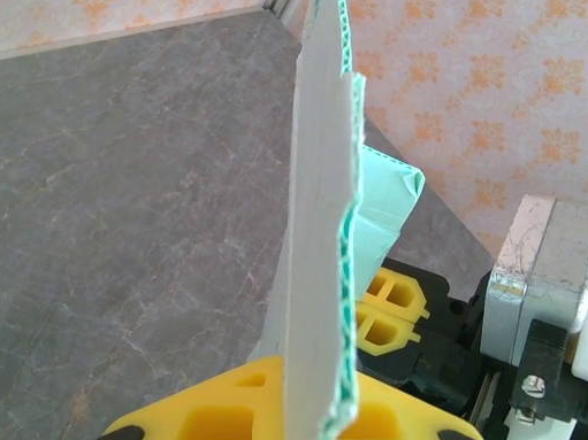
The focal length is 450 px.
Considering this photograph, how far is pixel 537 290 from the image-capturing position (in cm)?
12.0

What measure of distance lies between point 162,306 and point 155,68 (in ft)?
1.03

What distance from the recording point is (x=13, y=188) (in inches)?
15.90

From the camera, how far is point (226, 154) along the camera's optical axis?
1.792ft

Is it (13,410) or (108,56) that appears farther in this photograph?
(108,56)

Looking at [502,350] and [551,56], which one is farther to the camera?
[551,56]

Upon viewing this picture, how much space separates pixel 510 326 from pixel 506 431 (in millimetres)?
45

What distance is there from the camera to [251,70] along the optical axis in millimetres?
649

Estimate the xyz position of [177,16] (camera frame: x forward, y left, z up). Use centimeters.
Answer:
(64.4, 16.9, 29.6)

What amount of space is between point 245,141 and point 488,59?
359 millimetres

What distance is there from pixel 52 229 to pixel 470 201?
0.60 metres

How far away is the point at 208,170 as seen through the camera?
20.52 inches

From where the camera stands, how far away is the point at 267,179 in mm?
558

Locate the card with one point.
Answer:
(323, 222)

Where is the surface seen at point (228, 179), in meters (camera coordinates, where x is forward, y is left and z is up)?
(0.528, 0.077, 0.047)

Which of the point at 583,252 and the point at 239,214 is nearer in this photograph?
the point at 583,252

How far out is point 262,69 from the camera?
0.66 metres

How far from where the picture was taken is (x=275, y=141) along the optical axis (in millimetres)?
598
